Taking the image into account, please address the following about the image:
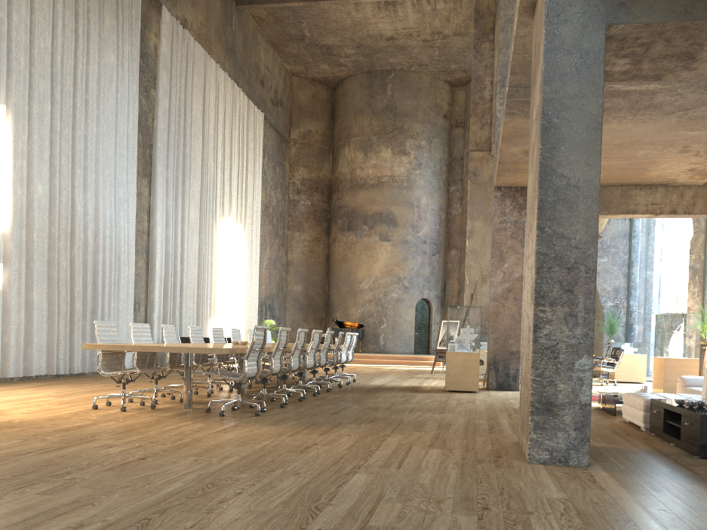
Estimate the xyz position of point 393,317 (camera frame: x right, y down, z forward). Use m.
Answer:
(1.60, 2.11, 26.38)

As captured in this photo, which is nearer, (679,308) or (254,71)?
(254,71)

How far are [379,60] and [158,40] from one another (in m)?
11.6

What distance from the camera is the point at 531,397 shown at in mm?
4886

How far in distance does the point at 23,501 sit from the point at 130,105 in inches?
511

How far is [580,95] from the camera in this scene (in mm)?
5085

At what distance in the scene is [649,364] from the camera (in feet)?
88.7

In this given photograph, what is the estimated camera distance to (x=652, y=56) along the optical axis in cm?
560

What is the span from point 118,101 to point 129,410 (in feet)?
29.4

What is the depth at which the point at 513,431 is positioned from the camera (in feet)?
21.6

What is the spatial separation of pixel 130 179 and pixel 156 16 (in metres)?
4.39

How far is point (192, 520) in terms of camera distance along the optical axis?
3083 millimetres

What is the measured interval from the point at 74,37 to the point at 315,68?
50.5ft

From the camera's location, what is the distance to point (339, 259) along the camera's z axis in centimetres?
2776

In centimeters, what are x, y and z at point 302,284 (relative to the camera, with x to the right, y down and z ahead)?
(-210, 84, 2778)

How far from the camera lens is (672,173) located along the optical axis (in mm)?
11376

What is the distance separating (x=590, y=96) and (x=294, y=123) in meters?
24.0

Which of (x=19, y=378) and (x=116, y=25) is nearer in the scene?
(x=19, y=378)

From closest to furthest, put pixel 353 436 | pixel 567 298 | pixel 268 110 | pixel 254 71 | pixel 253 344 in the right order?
pixel 567 298 → pixel 353 436 → pixel 253 344 → pixel 254 71 → pixel 268 110

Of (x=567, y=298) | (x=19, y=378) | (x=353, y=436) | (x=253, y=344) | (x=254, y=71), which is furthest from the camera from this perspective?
(x=254, y=71)

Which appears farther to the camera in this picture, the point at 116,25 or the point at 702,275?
the point at 702,275

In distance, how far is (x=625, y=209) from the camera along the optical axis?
12.3 m

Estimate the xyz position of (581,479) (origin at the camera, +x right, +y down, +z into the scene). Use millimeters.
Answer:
(1531, 1435, 4275)
